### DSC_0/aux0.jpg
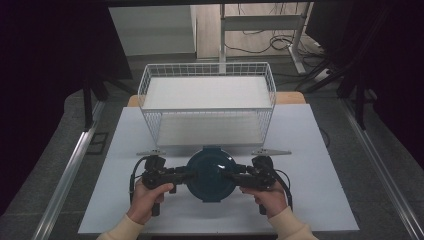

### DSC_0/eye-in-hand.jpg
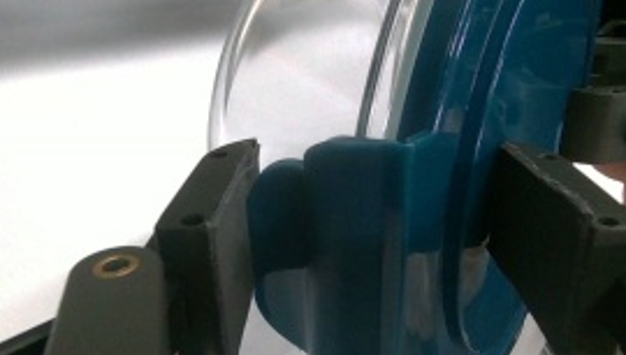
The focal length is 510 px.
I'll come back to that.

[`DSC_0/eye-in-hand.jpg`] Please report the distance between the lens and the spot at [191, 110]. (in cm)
24.1

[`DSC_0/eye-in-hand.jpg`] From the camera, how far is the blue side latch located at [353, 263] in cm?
9.3

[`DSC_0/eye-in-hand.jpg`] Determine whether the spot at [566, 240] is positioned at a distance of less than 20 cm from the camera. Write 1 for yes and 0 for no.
1

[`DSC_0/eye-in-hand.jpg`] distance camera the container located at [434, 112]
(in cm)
9.2

